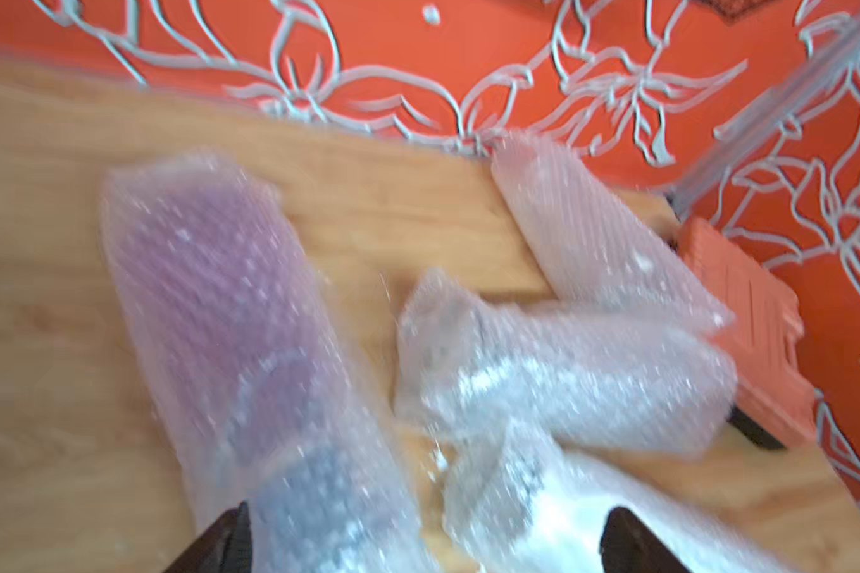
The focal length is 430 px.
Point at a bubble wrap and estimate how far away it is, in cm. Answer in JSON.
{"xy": [615, 381], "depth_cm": 31.4}
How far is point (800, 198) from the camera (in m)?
0.643
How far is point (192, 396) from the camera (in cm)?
22.5
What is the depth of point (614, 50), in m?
0.543
